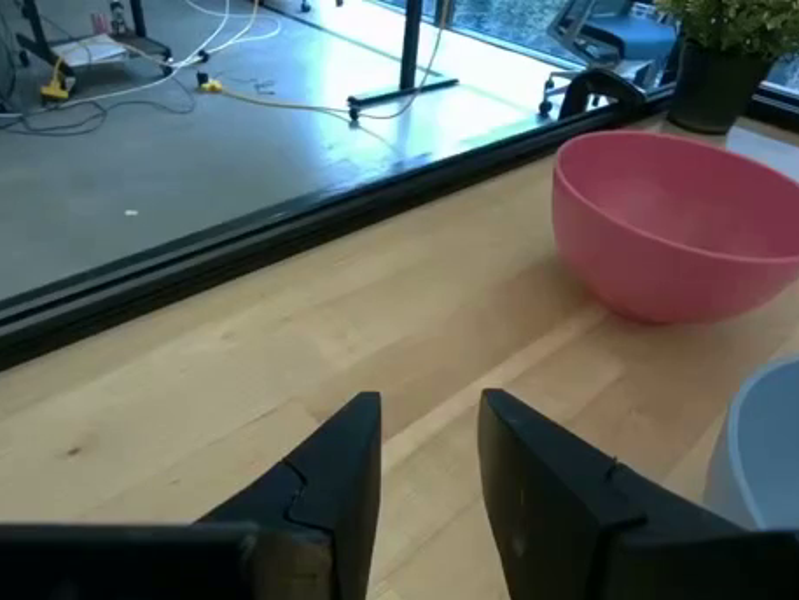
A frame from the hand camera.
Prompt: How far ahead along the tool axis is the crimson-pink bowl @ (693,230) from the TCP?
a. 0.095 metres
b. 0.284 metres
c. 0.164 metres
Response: b

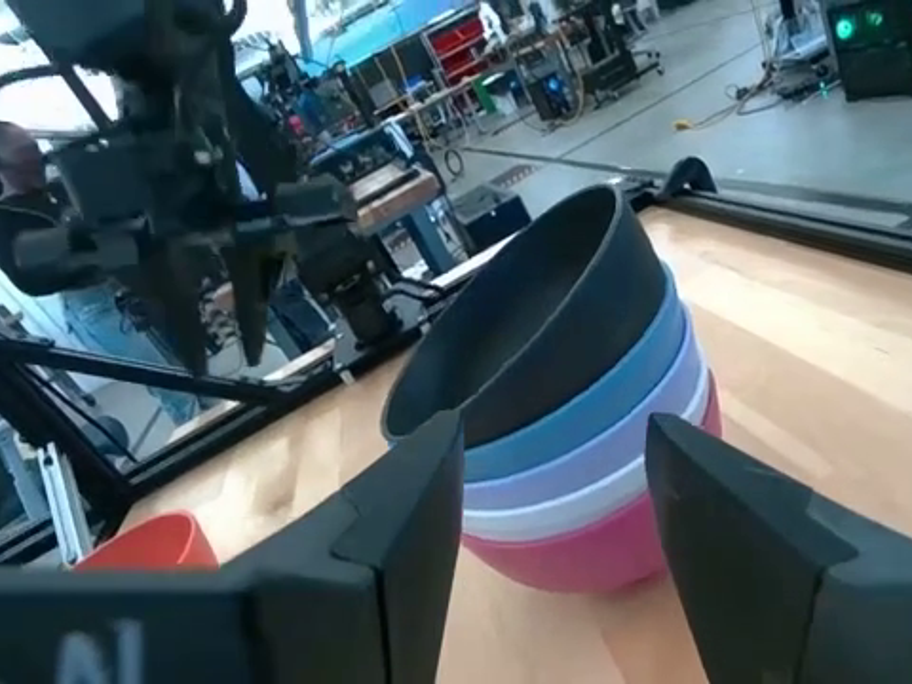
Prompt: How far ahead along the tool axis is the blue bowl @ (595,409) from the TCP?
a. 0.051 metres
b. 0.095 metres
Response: b

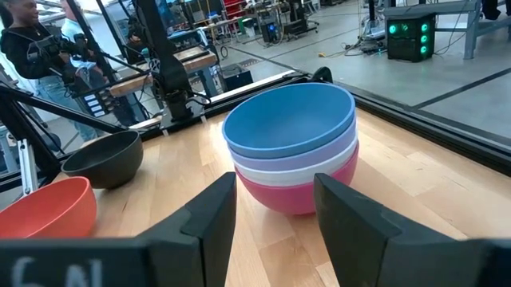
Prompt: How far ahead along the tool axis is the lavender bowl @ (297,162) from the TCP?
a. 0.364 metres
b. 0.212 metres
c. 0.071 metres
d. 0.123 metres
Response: d

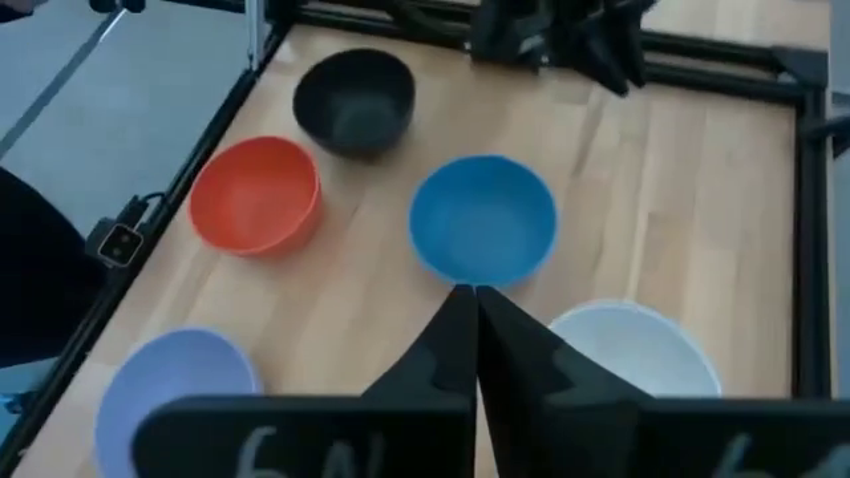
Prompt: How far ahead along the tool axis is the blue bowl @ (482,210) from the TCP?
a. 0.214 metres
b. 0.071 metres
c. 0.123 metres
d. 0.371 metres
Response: d

